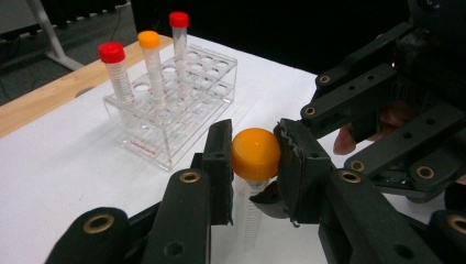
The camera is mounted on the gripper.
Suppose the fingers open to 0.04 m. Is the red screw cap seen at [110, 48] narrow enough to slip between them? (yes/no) Yes
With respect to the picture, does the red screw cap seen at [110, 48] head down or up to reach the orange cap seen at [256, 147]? down
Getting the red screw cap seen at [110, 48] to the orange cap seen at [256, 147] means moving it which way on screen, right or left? right
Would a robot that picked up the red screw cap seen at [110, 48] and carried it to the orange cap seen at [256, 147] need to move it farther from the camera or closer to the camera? closer
